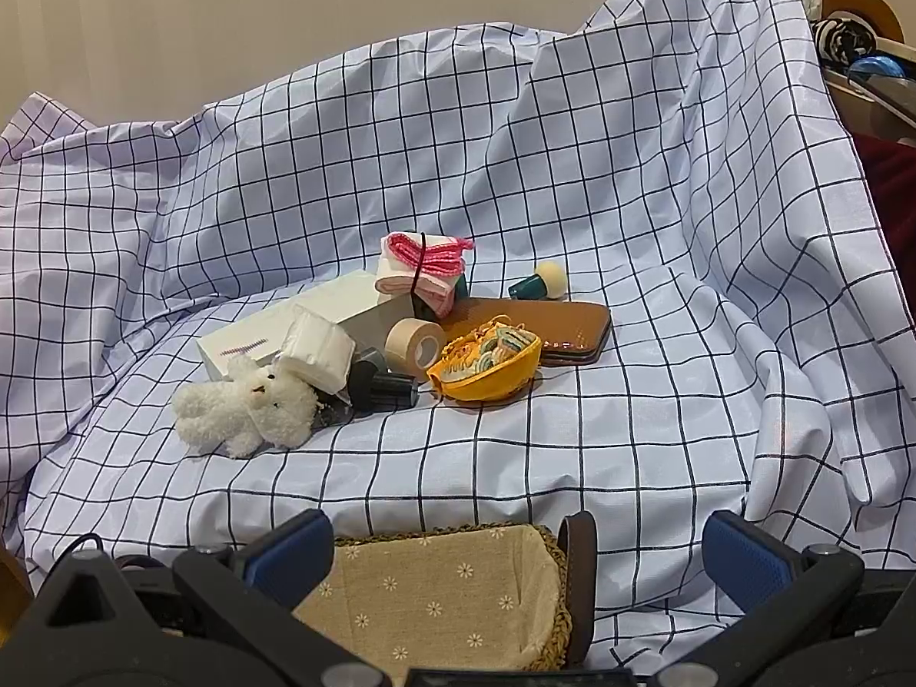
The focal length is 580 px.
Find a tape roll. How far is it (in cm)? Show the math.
Position in the image: (415, 343)
Endpoints: (400, 372), (426, 321)
Apparent size = √((426 − 400)² + (372 − 321)²) = 57 px
Real size ≈ 4.4 cm
Depth = focal length × real size ÷ apparent size = 580 × 4.4 ÷ 57 = 44.8 cm
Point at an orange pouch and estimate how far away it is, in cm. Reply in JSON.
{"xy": [486, 361], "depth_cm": 38.2}
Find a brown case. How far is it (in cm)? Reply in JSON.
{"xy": [563, 326], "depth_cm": 47.3}
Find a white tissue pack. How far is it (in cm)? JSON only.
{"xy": [317, 350], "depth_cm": 39.6}
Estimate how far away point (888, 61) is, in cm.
38.5
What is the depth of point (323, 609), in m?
0.34
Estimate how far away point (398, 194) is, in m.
0.64
